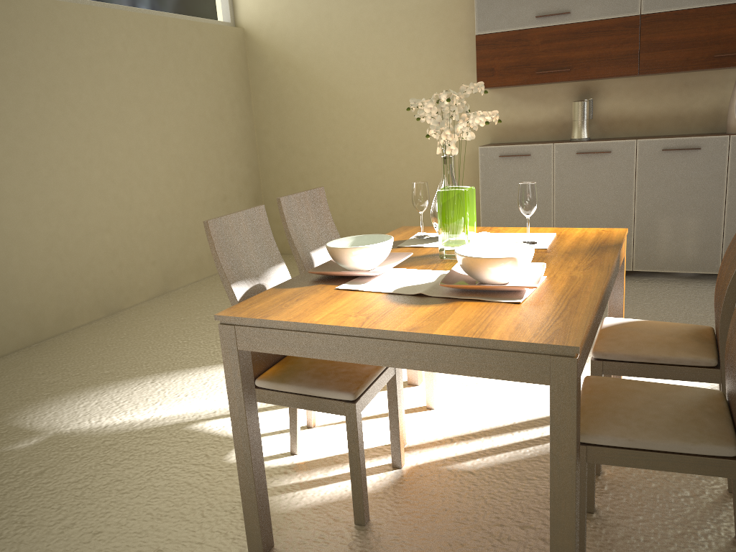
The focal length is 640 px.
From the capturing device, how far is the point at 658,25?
432 centimetres

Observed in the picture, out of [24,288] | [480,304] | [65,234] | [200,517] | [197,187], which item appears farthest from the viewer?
[197,187]

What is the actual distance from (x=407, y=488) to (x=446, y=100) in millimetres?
1359

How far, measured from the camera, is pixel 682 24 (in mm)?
4256

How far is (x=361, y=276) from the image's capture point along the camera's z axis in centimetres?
213

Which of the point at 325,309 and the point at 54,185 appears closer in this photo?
the point at 325,309

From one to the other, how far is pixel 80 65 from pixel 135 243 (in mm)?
1339

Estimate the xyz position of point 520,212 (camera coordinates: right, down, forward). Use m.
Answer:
(1.20, -0.50, 5.03)

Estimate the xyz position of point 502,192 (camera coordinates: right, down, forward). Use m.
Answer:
(1.07, -0.66, 5.05)

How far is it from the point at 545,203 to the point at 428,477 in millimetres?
3112

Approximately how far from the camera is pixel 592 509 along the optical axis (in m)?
2.08

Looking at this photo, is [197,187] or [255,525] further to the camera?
[197,187]

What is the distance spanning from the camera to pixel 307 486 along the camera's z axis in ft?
7.73

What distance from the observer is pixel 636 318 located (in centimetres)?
390

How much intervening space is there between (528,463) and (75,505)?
168 cm

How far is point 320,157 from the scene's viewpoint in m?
6.06

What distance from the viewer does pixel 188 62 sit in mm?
5417

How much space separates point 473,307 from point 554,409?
372 millimetres

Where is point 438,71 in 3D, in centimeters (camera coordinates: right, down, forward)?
(60, -173, 538)

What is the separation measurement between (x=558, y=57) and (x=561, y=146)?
64 centimetres

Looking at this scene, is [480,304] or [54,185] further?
[54,185]

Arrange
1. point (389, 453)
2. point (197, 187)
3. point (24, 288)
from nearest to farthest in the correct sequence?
point (389, 453)
point (24, 288)
point (197, 187)

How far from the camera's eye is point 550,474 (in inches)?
58.9
